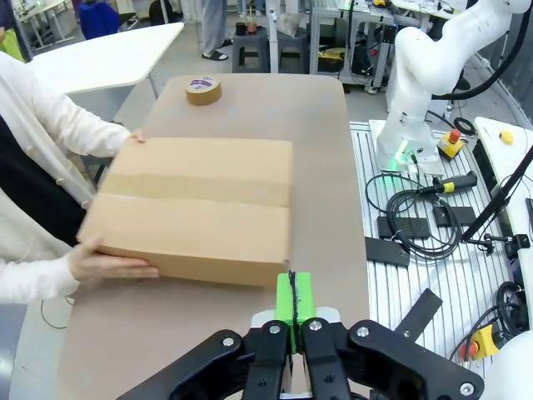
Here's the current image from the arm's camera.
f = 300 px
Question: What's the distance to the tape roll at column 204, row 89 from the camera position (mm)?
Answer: Approx. 833 millimeters.

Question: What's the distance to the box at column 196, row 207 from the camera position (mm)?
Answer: Approx. 479 millimeters.

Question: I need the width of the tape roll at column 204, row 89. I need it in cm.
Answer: Approx. 11 centimeters.

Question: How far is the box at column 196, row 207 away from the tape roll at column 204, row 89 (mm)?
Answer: Approx. 496 millimeters.

